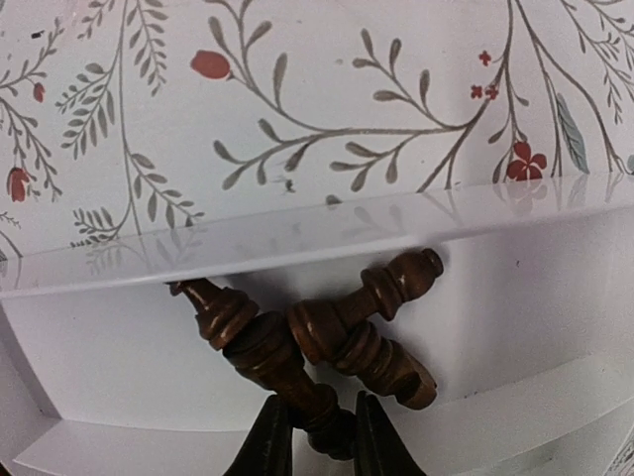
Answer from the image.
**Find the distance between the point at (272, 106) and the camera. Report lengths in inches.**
about 3.2 in

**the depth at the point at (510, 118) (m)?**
about 0.083 m

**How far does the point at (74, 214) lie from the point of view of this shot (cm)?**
about 8.6 cm

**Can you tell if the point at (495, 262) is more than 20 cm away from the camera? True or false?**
false

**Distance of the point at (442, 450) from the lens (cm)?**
about 9.1 cm

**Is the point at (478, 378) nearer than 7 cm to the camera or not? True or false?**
false

